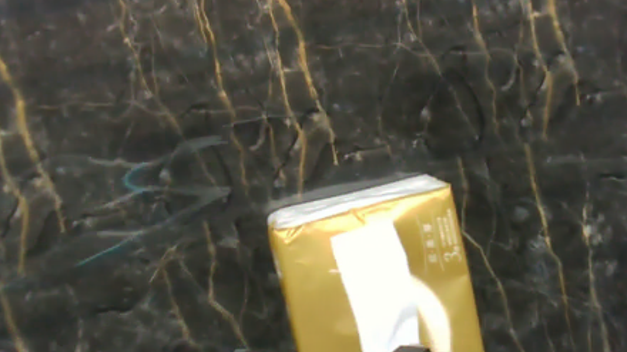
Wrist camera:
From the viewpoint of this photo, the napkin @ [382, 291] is 10.5 in away.
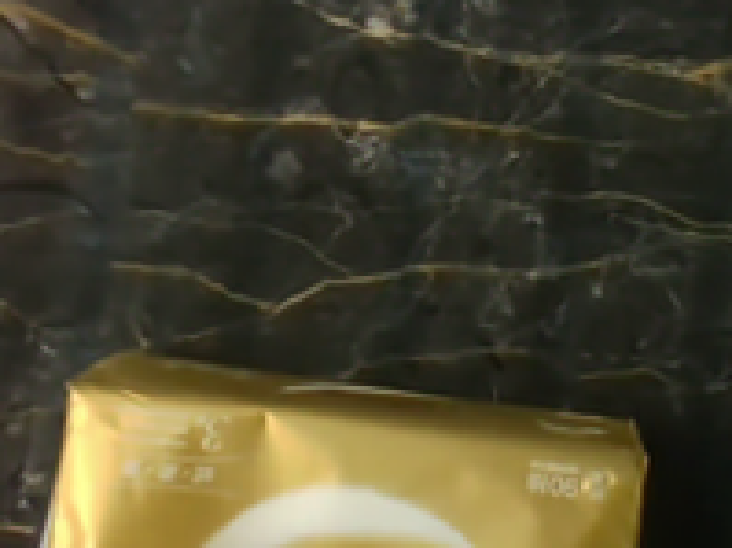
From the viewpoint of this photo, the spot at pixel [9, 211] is 17.1 in away.
